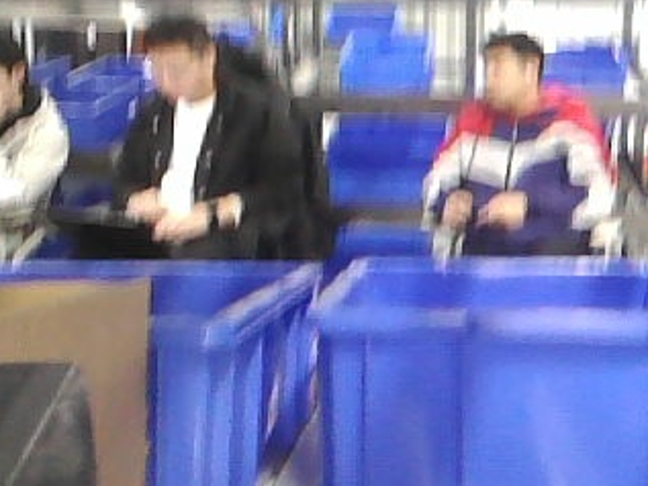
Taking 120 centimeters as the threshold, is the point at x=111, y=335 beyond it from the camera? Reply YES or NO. NO
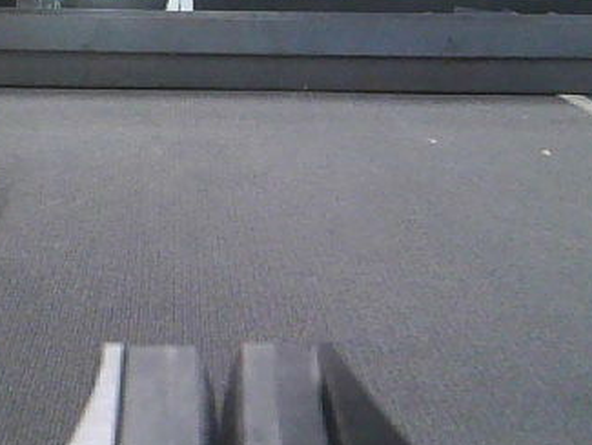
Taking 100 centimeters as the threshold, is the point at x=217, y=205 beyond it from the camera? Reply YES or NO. NO
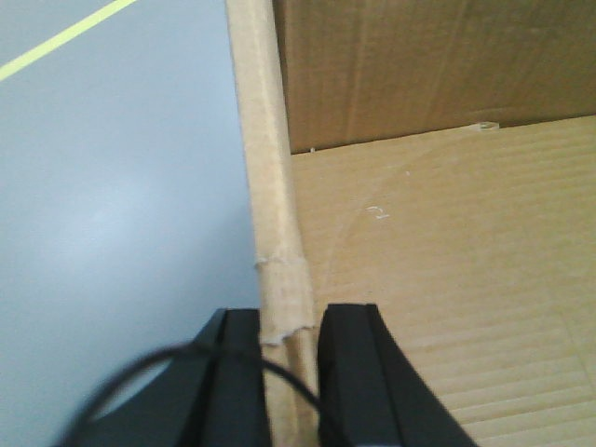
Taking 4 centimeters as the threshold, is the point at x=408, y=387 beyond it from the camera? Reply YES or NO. YES
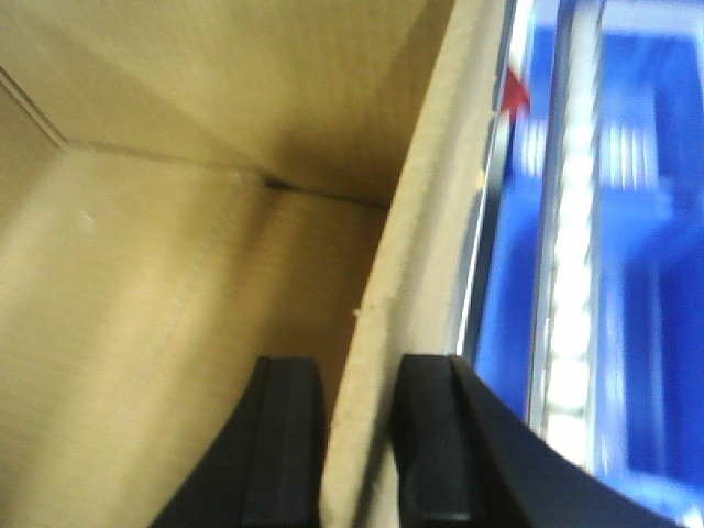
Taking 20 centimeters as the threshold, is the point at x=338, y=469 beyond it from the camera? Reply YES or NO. NO
